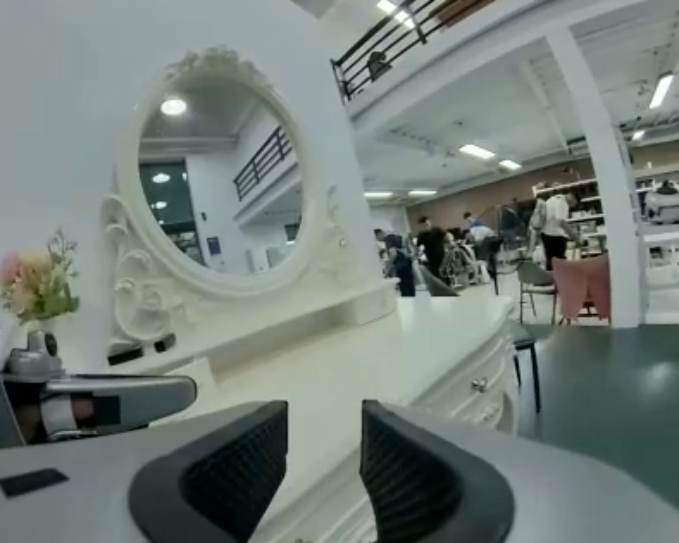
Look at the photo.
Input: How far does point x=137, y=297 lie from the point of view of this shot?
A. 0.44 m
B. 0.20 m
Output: A. 0.44 m
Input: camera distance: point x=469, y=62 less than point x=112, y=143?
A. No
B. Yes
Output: A. No
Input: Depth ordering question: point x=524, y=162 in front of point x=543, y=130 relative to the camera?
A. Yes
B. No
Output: B. No
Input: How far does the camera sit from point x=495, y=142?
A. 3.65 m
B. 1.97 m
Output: A. 3.65 m
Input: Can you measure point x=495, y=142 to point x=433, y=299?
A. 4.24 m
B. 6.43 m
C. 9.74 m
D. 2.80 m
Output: A. 4.24 m
